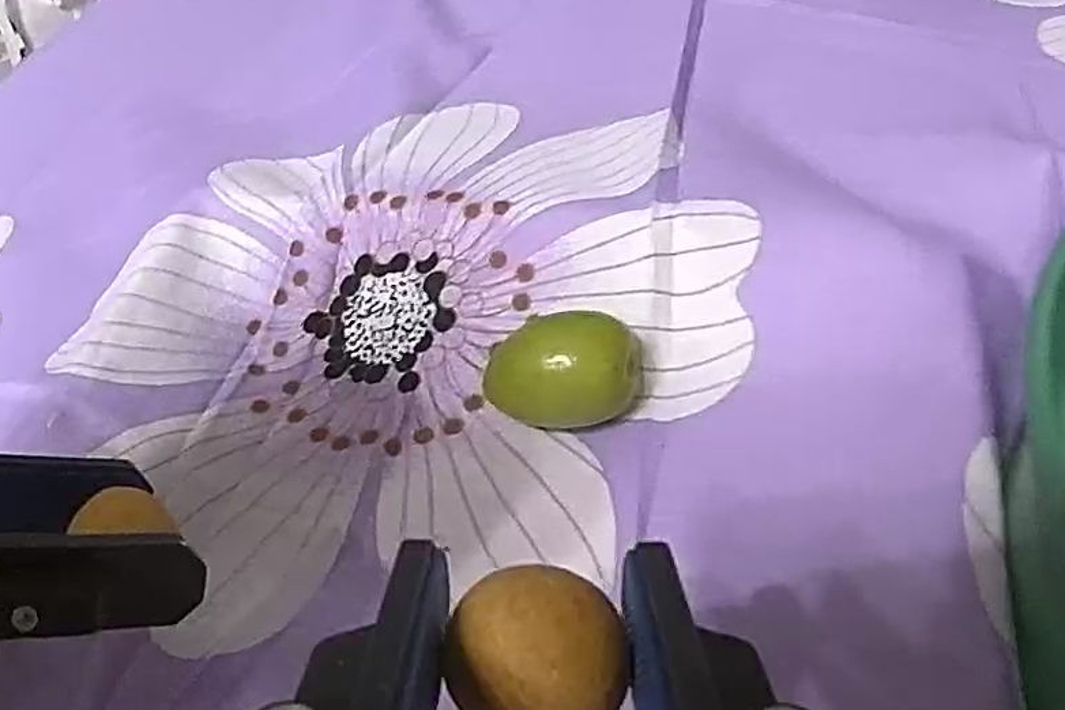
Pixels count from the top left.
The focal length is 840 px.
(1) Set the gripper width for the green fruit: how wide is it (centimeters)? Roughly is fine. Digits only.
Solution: 5
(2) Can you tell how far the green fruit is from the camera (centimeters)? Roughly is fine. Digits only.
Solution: 23
